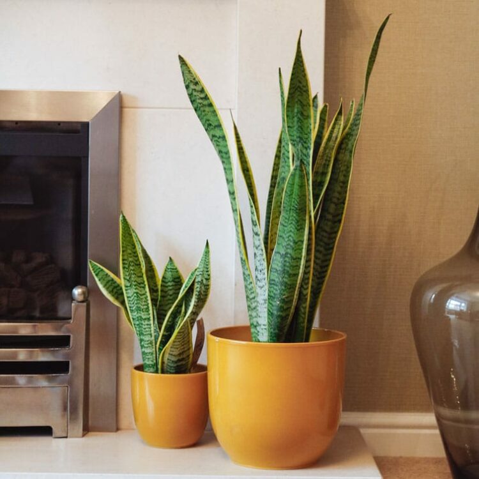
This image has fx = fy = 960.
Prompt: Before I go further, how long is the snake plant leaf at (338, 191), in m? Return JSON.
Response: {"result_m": 0.57}

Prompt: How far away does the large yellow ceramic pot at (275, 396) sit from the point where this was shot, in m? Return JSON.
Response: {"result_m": 1.57}

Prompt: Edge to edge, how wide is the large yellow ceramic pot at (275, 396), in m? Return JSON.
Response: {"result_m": 0.23}

